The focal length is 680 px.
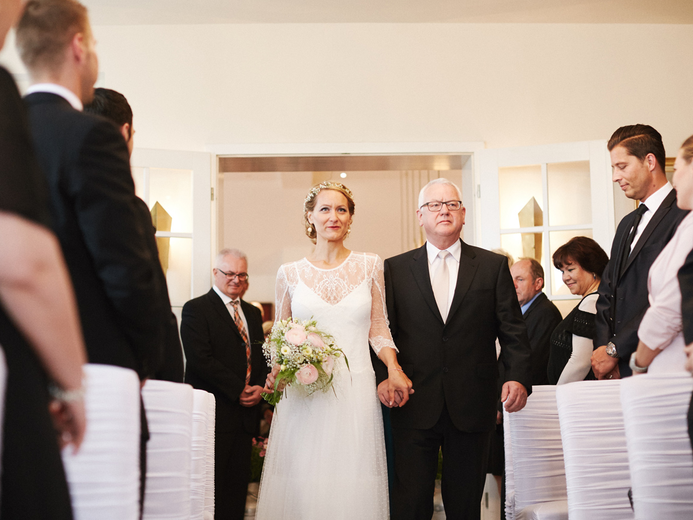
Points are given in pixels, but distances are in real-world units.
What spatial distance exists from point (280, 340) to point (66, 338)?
2.22 meters

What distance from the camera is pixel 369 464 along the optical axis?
322 centimetres

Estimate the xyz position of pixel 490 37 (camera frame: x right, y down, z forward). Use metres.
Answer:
(1.21, -1.88, 5.68)

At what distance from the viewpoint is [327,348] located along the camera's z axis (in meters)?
3.26

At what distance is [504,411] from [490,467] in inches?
73.6

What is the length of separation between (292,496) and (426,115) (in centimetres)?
348

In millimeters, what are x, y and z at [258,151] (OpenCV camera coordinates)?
(-721, -889, 5553)

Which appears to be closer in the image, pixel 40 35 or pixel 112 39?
pixel 40 35

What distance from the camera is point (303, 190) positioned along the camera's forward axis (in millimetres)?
11599

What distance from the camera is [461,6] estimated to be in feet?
17.8

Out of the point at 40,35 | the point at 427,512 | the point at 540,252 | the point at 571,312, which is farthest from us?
the point at 540,252

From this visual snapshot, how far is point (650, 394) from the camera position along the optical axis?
1.83 metres

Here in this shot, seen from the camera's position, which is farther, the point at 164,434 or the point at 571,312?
the point at 571,312

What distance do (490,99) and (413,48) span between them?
777mm

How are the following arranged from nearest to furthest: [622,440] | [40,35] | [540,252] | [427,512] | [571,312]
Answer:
[40,35] < [622,440] < [427,512] < [571,312] < [540,252]

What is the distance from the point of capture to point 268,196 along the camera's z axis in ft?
37.2

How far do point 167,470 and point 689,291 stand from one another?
1.55 metres

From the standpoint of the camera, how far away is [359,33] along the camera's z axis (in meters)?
5.66

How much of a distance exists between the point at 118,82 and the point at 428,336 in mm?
3718

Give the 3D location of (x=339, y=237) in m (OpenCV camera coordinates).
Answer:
(-0.04, -0.12, 3.65)

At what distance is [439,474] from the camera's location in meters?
5.47

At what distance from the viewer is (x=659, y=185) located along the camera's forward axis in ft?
10.7

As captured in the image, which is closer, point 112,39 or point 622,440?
point 622,440
